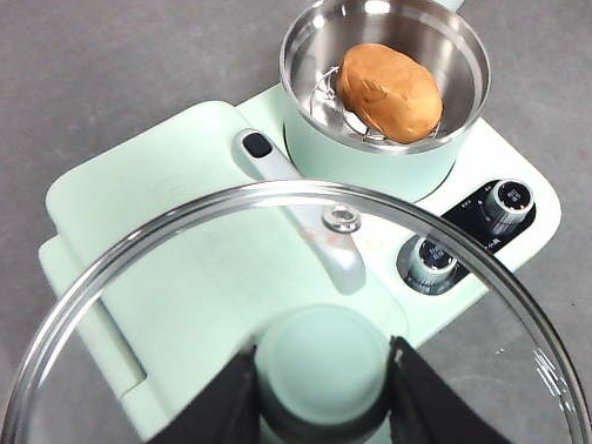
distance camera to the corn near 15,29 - not in frame
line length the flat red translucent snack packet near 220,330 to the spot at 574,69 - flat red translucent snack packet not visible
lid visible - yes
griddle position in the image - 192,289
